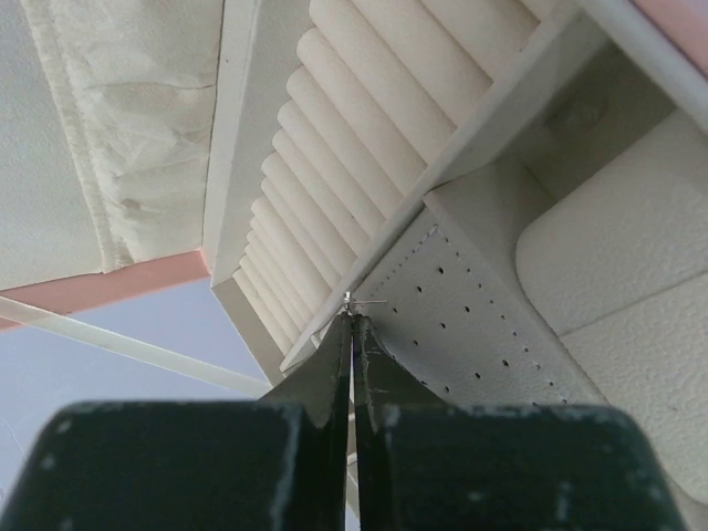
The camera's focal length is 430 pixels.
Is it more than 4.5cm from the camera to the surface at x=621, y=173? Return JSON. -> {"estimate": true}
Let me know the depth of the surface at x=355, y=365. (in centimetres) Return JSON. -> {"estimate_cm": 10.1}
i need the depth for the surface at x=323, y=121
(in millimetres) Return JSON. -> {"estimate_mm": 133}
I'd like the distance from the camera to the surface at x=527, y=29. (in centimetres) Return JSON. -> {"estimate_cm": 7.8}
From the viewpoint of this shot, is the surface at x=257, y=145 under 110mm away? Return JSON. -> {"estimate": false}
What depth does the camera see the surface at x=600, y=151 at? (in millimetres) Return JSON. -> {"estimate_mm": 101}
